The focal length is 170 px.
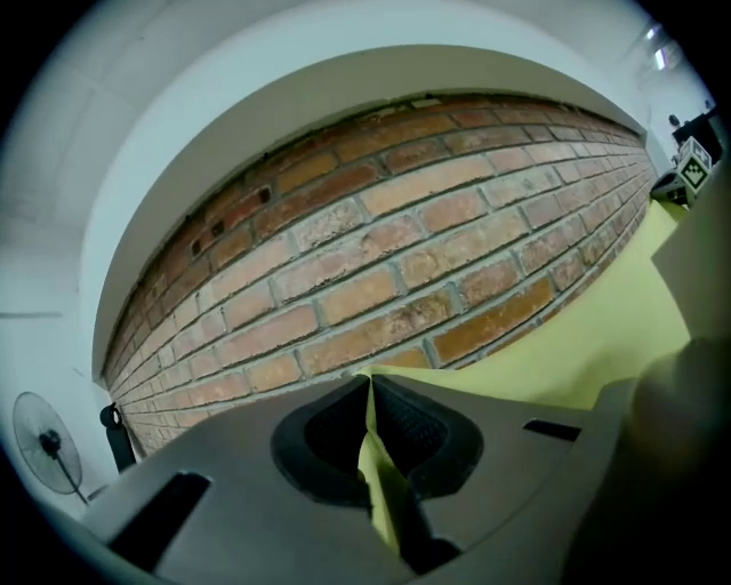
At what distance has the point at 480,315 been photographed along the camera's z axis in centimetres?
21.4

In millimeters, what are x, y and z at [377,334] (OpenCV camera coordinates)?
(15, 58, 227)

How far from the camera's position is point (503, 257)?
0.213m

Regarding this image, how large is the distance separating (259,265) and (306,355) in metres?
0.161

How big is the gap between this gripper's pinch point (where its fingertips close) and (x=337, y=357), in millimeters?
137

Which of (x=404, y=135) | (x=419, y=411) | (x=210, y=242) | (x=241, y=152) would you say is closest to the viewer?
(x=419, y=411)

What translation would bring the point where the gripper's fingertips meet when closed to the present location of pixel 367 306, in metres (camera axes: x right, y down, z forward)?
(-0.007, -0.032, 0.121)

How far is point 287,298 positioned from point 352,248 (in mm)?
121

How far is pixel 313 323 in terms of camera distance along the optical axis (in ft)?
0.778

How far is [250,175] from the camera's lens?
262mm

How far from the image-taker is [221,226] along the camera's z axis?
10.40 inches

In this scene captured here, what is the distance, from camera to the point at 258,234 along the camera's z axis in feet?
0.831

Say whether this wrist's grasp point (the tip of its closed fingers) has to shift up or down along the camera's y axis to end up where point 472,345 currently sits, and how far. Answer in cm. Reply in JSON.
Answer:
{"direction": "down", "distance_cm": 2.3}

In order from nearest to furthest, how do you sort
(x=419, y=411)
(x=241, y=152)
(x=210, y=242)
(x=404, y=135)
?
1. (x=419, y=411)
2. (x=241, y=152)
3. (x=404, y=135)
4. (x=210, y=242)

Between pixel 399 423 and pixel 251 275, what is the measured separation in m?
0.285

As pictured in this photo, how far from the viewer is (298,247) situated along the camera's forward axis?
24.5 centimetres

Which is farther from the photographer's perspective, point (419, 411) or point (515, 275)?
point (515, 275)

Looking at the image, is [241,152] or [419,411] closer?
[419,411]

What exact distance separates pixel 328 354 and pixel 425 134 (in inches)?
15.71

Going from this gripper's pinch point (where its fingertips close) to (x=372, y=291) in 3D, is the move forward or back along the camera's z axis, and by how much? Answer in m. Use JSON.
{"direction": "forward", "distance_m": 0.121}

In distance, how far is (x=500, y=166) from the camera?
0.217 metres

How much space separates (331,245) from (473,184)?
0.796ft

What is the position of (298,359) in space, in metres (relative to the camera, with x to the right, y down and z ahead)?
(-0.101, 0.102, 0.237)

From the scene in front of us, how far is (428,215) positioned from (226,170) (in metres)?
0.341

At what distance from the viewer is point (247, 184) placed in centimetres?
26.2

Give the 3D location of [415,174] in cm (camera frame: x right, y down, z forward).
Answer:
(7.5, -18.1, 23.2)

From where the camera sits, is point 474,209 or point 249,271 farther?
point 249,271
